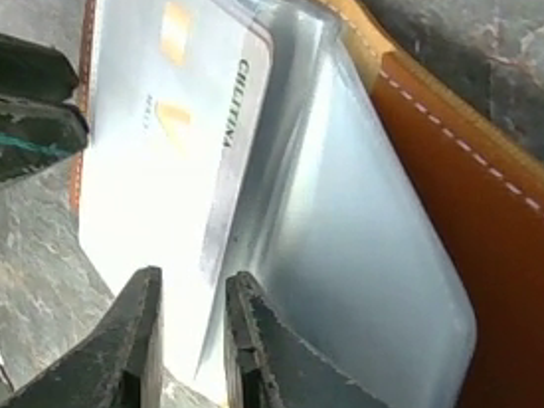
Input: Which of the spot at pixel [325, 355] or the spot at pixel [266, 323] is the shorter distance from the camera? Reply in plain English.
Output: Comparing how far the spot at pixel [325, 355] and the spot at pixel [266, 323] are from the camera, the nearer is the spot at pixel [266, 323].
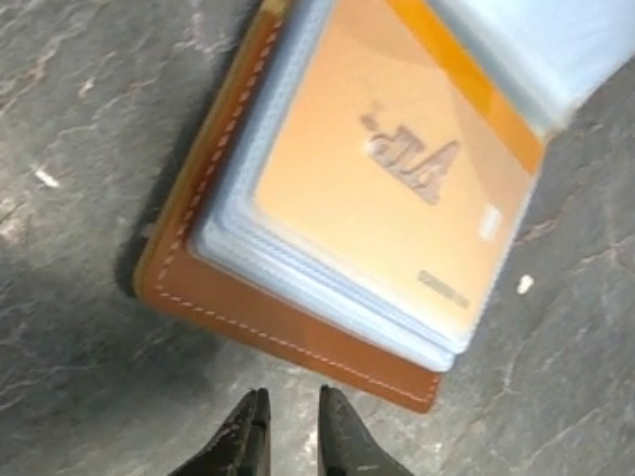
Input: Which of the spot at pixel [567, 74] or the spot at pixel [186, 73] is the shorter distance from the camera? Reply in plain English.
Output: Comparing how far the spot at pixel [567, 74] and the spot at pixel [186, 73] are from the camera, the nearer is the spot at pixel [186, 73].
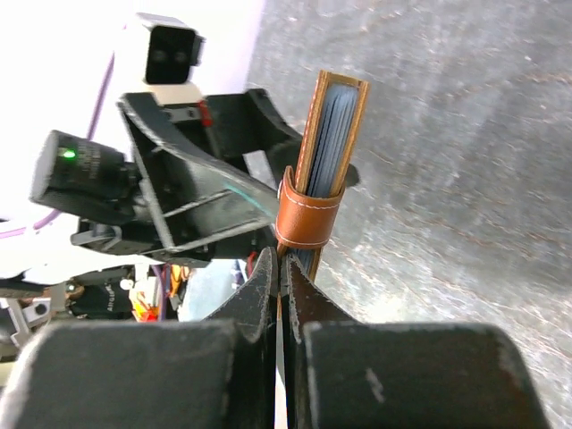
Input: Which of the spot at pixel [154, 298] or the spot at pixel [525, 238] is the shorter distance from the camera? Reply in plain English.
Output: Comparing how far the spot at pixel [154, 298] and the spot at pixel [525, 238] are from the camera, the nearer is the spot at pixel [525, 238].
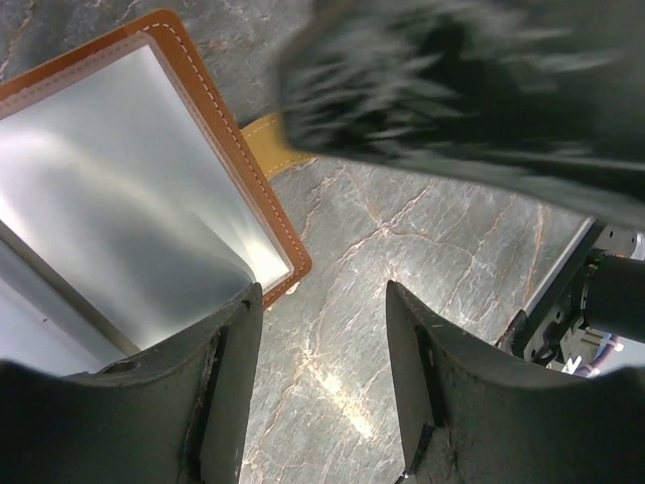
Input: Which of the spot at pixel [498, 202] or the spot at pixel [225, 86] is the shorter distance from the camera? Reply in plain English.
Output: Comparing how far the spot at pixel [498, 202] and the spot at pixel [225, 86] are from the camera, the nearer is the spot at pixel [225, 86].
